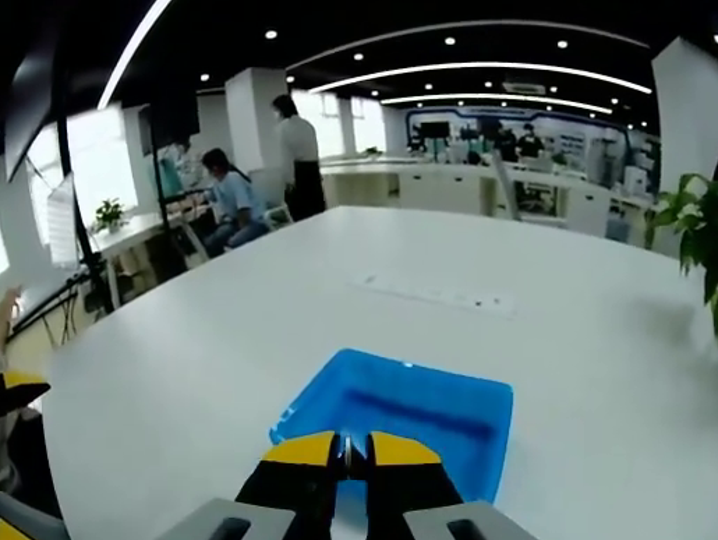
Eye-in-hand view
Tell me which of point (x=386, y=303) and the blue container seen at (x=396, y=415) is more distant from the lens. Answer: point (x=386, y=303)
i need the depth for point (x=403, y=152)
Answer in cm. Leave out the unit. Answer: 577.2
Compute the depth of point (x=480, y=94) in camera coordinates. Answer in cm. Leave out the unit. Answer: 473.3
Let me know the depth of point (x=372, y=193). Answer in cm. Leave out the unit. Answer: 371.8
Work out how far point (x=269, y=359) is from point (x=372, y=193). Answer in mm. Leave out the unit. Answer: 3555
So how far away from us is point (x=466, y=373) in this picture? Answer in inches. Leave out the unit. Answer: 11.9
